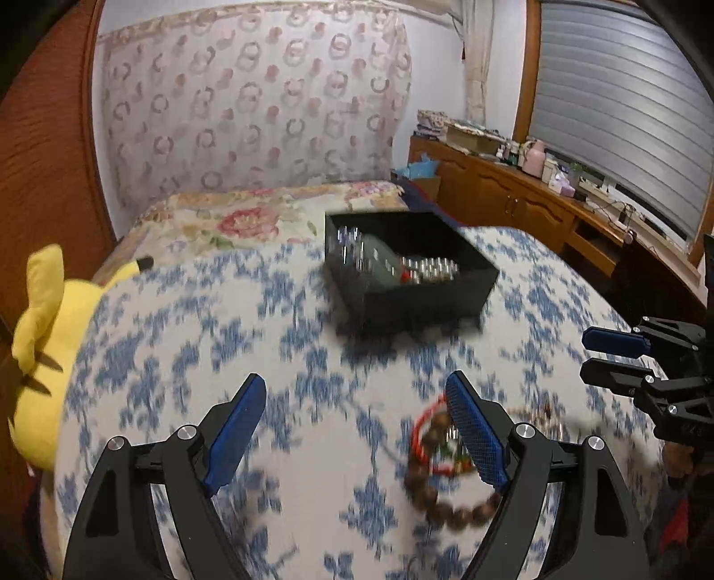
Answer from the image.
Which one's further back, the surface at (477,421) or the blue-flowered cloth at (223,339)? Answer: blue-flowered cloth at (223,339)
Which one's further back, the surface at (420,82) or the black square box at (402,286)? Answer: surface at (420,82)
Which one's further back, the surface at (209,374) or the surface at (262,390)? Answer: surface at (209,374)
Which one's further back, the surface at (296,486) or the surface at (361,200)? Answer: surface at (361,200)
